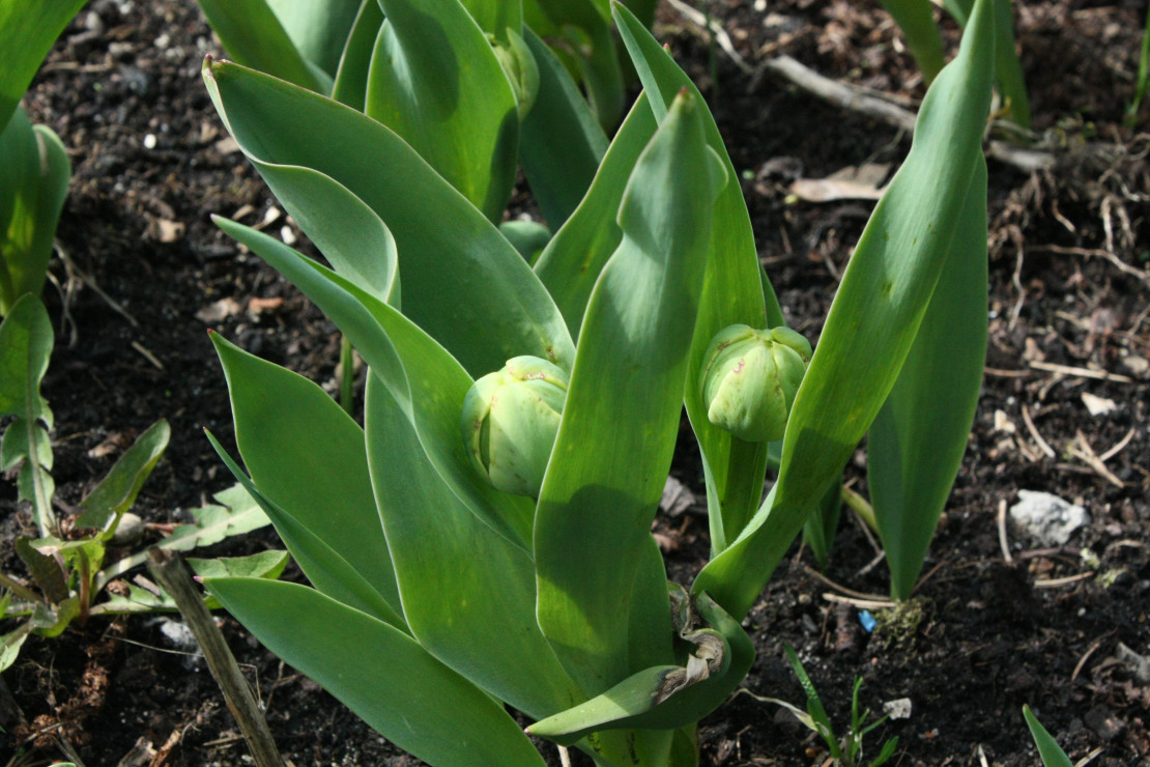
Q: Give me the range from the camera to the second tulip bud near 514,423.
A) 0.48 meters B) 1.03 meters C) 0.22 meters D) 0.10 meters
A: A
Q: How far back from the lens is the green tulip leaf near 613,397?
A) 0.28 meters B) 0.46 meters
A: B
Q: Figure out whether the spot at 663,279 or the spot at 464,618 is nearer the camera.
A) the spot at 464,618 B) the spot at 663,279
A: B
